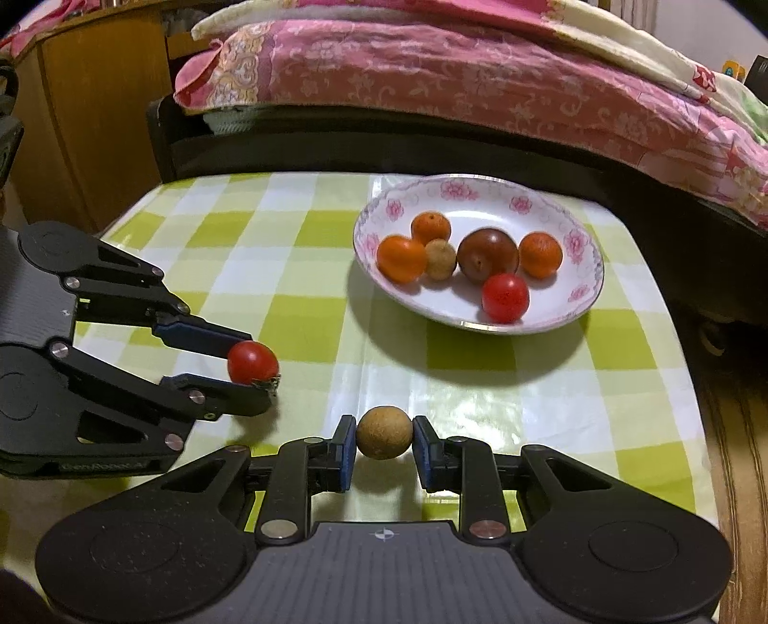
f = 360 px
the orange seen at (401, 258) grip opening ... 32mm
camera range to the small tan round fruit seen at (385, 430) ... 136mm
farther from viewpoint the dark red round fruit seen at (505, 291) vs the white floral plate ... The white floral plate
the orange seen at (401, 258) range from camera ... 221mm
